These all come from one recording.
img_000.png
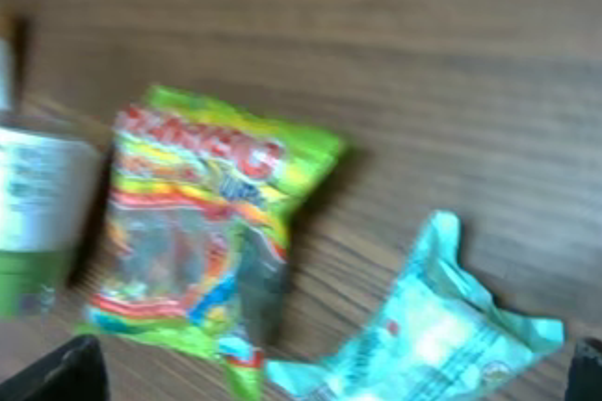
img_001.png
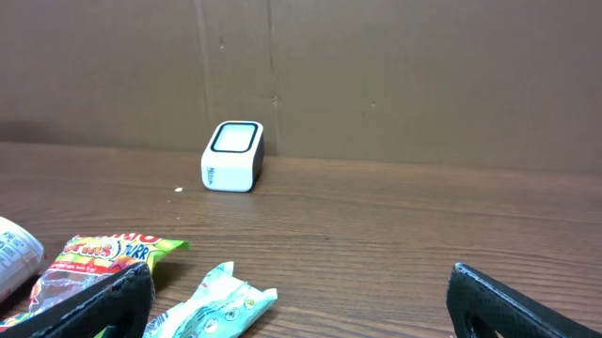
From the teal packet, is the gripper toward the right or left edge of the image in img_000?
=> Left.
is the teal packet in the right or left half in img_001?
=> Left.
